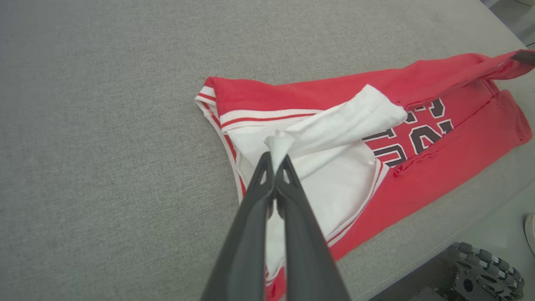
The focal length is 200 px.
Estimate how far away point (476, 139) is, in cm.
25.5
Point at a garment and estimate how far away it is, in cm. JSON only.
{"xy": [459, 121], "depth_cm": 26.0}
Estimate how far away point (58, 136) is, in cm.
16.8
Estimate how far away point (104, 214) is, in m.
0.155
